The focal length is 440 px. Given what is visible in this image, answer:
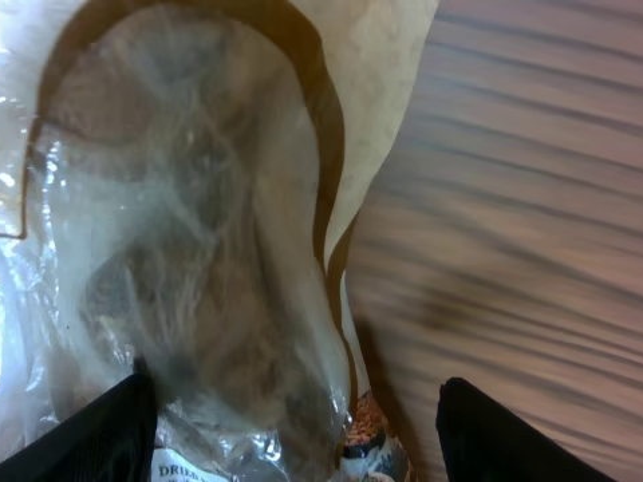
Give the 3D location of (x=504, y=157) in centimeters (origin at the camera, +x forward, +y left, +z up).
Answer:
(10.2, -4.2, 1.9)

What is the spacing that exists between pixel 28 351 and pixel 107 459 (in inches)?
1.90

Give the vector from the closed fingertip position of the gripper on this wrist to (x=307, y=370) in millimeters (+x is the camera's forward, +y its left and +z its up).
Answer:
(9, -1, 4)

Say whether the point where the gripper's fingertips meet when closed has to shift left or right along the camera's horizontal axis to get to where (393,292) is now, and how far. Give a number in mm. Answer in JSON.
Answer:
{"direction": "right", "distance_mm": 22}

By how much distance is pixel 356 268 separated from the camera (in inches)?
4.25

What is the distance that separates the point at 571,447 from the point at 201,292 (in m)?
0.112

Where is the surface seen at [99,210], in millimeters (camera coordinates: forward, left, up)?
(95, 50, 7)

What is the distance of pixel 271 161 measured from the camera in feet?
0.319

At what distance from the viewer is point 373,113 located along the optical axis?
0.098 m

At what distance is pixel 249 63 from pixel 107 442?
7.7 centimetres

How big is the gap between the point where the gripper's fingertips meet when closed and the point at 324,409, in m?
0.013

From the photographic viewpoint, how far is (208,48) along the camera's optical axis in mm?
90

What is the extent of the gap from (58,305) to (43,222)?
0.020 metres

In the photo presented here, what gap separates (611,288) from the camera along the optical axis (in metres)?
0.112

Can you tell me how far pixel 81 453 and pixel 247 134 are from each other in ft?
0.218

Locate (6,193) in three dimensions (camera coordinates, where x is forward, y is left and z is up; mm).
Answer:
(97, 73, 11)

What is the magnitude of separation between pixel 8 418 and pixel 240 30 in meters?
0.109

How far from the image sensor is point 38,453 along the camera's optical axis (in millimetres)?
59

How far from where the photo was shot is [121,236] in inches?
3.77

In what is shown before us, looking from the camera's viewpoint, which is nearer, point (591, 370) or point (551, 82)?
point (551, 82)

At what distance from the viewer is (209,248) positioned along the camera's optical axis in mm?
97

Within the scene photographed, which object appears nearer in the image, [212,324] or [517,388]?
[212,324]

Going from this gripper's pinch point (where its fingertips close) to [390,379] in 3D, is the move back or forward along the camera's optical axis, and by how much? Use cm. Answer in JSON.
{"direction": "forward", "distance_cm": 2.2}

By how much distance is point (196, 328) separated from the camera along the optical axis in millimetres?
98

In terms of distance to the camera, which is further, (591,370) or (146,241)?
(591,370)
